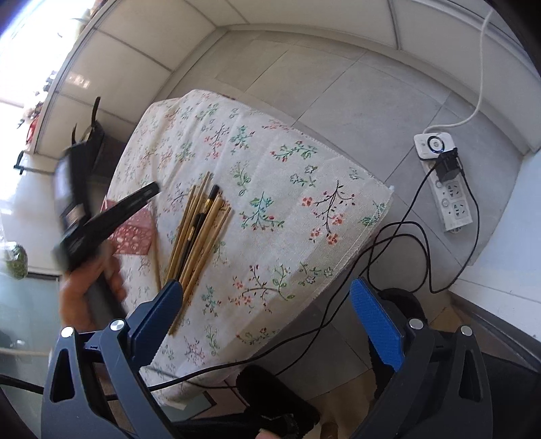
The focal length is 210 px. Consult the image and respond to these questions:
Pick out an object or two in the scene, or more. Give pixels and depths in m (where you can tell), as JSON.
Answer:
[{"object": "white power strip", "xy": [445, 186]}, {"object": "basket", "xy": [134, 230], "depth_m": 0.306}]

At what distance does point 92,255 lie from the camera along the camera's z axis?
0.139m

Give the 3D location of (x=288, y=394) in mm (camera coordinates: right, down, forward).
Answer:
(57, 447, 406)

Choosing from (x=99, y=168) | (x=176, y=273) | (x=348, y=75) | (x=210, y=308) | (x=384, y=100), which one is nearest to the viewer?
(x=210, y=308)

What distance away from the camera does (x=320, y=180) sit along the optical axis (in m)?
0.199

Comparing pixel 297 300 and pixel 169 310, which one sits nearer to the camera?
pixel 169 310

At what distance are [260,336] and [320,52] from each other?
0.813 m

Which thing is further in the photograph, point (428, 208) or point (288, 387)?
point (288, 387)

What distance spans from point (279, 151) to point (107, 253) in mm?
214

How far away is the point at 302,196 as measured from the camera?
0.207 metres

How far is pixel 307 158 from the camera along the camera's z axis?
209mm

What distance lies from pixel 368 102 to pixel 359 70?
13.7cm

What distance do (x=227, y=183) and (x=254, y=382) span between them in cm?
50.2

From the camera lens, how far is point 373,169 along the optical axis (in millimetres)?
414

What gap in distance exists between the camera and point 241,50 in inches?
29.72

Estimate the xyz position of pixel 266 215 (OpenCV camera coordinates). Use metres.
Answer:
(0.000, -0.009, 0.225)

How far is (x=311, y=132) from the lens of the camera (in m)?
0.509

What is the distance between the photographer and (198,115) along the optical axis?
1.078 ft
